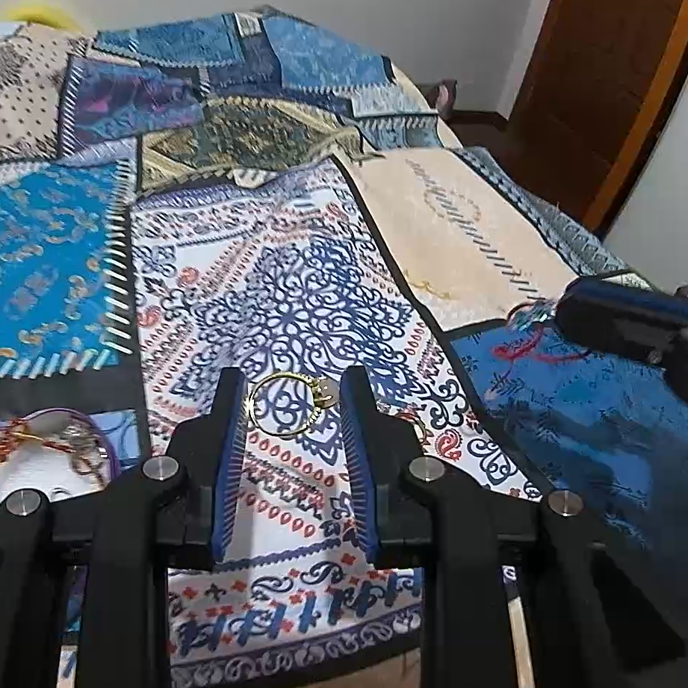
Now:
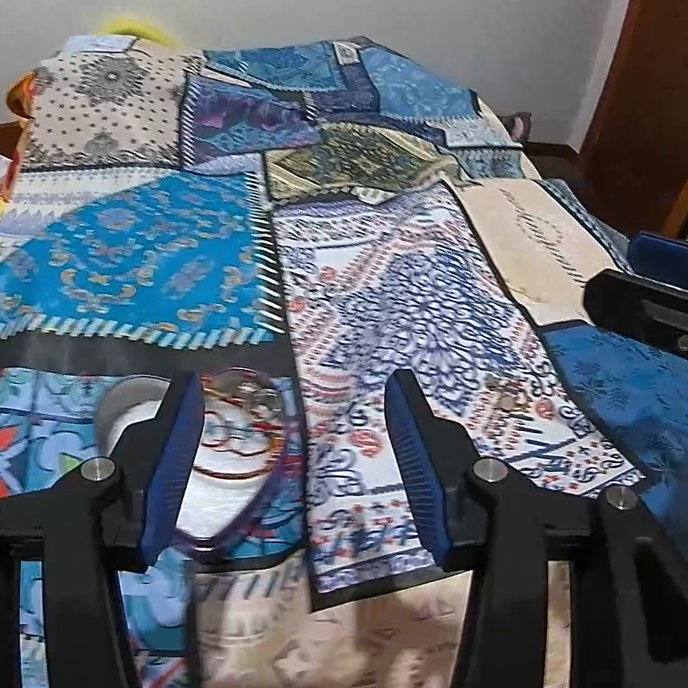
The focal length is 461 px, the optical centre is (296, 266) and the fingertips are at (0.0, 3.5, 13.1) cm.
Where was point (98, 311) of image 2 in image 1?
out of view
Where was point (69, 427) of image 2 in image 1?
out of view
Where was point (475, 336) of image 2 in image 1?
[355, 353]
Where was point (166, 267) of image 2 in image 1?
[9, 282]
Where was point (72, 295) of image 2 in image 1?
out of view
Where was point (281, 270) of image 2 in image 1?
[133, 276]
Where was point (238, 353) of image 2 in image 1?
[79, 382]
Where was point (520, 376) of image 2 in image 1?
[415, 404]
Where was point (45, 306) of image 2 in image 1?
out of view
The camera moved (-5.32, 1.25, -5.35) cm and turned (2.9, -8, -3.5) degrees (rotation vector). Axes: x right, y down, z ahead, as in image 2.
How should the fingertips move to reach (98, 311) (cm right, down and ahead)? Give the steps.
Same point in image 1: out of view, so can't triangulate
Depth ~ 28.6 cm
Right of the camera ~ -13.2 cm
Down from the camera ~ 3.0 cm
Offset = (right, down, depth) - fingertips = (-13.2, 3.0, 28.6) - (0.0, 3.5, 13.1) = (-13.2, -0.5, 15.5) cm
Would closing now pinch that exact spot? no
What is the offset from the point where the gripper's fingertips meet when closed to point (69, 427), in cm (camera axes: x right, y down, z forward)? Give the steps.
Same point in image 1: out of view, so can't triangulate
Depth ~ 23.3 cm
Right of the camera ~ -13.2 cm
Down from the camera ~ 9.4 cm
Offset = (right, down, depth) - fingertips = (-13.2, 9.4, 23.3) - (0.0, 3.5, 13.1) = (-13.2, 5.9, 10.2) cm
Would closing now pinch that exact spot? no
